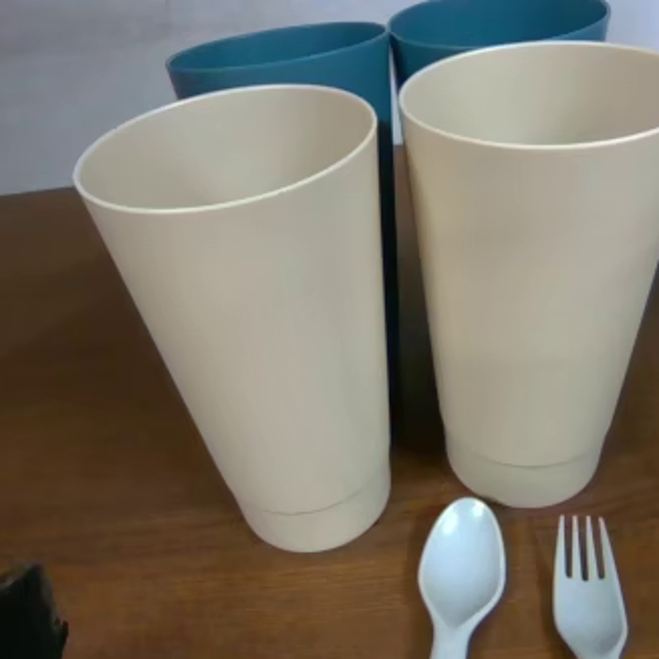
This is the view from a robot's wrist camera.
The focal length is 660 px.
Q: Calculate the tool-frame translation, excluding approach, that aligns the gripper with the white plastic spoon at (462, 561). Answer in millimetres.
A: right 34 and down 111
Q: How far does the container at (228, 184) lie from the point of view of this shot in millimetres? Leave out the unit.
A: 241
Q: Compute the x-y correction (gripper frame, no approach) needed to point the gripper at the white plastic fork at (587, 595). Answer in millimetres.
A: right 79 and down 113
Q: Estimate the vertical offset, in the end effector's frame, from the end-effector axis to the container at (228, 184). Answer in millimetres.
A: up 26
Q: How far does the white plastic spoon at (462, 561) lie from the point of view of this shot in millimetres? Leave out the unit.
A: 257
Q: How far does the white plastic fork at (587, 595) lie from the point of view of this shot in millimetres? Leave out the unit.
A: 244
